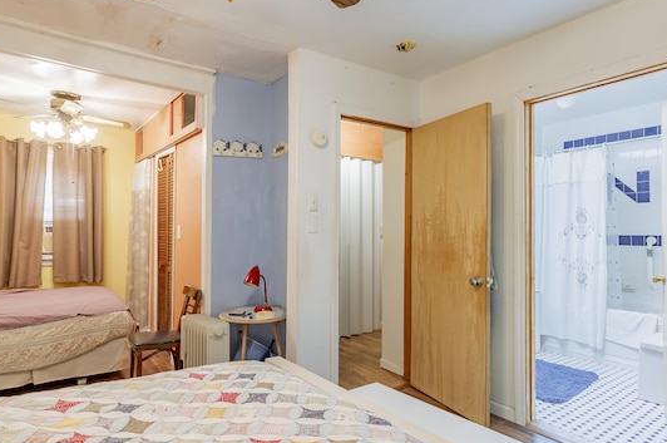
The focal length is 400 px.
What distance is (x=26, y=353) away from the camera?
270cm

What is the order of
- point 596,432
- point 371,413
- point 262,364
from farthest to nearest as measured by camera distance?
point 596,432 → point 262,364 → point 371,413

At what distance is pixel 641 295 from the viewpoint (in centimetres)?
371

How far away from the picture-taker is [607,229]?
12.8 ft

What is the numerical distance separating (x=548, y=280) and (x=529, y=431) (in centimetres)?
218

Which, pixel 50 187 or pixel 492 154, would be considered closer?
pixel 492 154

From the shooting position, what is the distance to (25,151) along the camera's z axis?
14.1 feet

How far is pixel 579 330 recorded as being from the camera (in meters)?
3.93

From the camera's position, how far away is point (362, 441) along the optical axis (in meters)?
1.09

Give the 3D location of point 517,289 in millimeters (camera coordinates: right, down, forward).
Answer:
(1177, 438, 2548)

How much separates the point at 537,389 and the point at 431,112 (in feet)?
7.71

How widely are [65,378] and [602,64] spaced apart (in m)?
4.09

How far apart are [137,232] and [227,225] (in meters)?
2.01

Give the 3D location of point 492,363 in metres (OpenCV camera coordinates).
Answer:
(1.08, 0.97, 2.68)

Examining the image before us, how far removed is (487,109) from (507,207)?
2.11 ft

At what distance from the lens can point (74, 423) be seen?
1165 mm

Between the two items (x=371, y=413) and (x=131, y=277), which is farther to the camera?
(x=131, y=277)

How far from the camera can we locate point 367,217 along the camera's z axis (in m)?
4.79

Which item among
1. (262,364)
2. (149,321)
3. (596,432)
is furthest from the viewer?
(149,321)

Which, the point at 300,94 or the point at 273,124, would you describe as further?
the point at 273,124

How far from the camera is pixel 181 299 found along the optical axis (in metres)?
3.53

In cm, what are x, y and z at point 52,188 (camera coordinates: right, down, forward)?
(-323, -37, 448)

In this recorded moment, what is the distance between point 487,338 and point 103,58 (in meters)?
2.99
